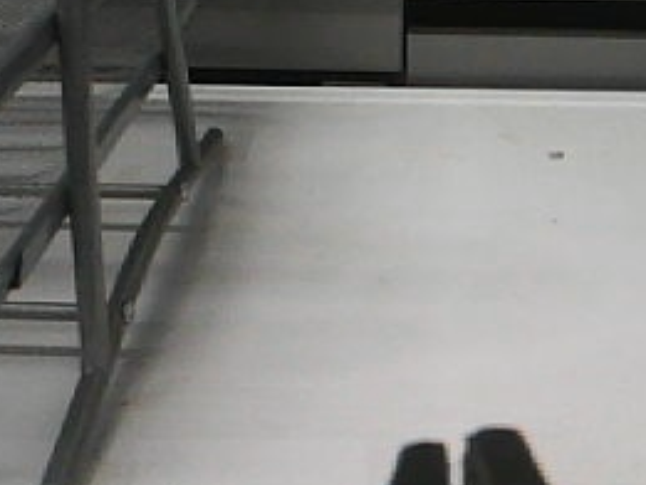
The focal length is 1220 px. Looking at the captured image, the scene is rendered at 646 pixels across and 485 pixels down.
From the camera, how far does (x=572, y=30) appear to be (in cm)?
67.7

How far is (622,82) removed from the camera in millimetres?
683

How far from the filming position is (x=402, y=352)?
1.527 ft

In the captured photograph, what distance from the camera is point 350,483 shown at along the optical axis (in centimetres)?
40.1

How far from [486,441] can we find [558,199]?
47.4 centimetres

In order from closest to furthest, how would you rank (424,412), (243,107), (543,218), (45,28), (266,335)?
(45,28)
(424,412)
(266,335)
(543,218)
(243,107)

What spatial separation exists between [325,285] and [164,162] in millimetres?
133

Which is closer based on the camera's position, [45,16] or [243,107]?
[45,16]

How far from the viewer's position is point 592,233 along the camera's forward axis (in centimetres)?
54.1

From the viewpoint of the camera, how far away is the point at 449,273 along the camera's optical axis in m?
0.516

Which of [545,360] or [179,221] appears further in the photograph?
[179,221]

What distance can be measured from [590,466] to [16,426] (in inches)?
7.74

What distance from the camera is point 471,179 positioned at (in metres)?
0.594

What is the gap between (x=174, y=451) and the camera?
421 millimetres

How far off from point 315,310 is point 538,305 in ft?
0.297

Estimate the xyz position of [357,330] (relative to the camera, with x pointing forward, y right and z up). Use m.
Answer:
(0.480, 0.014, -0.034)

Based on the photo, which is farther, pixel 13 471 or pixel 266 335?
pixel 266 335

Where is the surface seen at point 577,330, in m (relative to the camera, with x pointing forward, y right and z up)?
(0.474, 0.100, -0.035)

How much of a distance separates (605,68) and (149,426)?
1.211 feet

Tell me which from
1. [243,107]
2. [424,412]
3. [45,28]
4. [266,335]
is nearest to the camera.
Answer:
[45,28]

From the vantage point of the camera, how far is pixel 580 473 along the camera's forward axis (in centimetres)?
40.0

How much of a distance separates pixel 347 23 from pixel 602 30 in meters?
0.145

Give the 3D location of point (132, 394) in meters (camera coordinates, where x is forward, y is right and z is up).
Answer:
(0.450, -0.068, -0.054)
